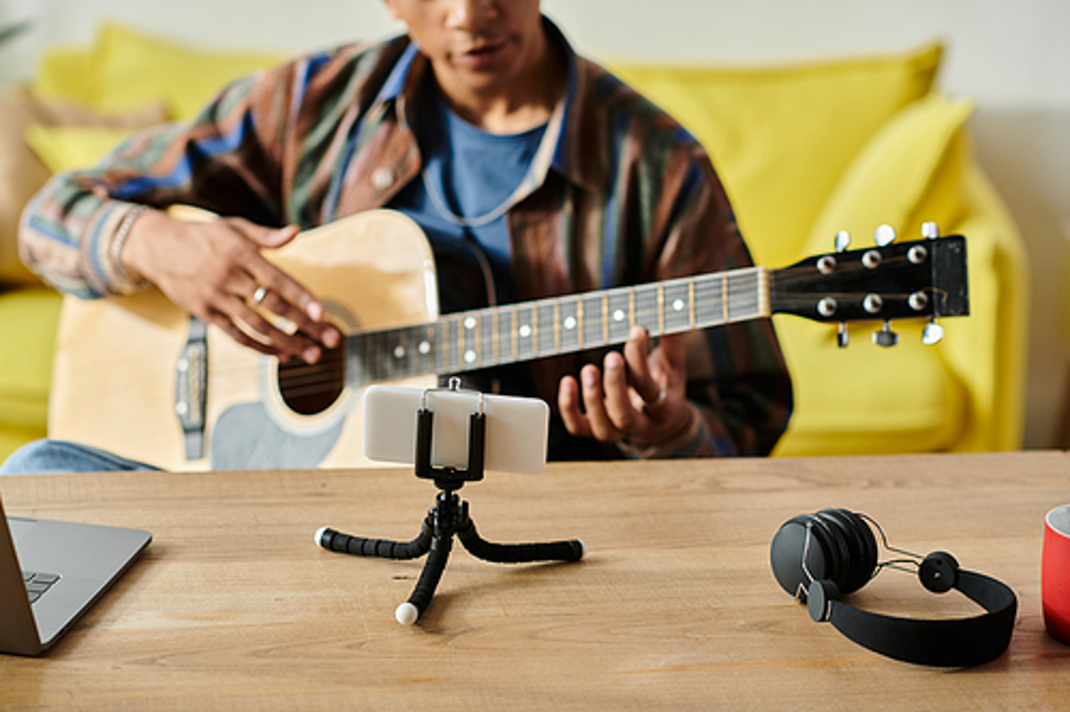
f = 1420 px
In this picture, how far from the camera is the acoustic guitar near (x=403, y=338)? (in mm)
1489
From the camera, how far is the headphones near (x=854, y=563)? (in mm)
1014
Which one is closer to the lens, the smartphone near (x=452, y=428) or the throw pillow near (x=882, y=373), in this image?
smartphone
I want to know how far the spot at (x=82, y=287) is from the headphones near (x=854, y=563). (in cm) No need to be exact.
97
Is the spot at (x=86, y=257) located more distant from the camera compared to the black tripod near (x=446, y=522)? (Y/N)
Y
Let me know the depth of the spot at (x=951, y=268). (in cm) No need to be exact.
123
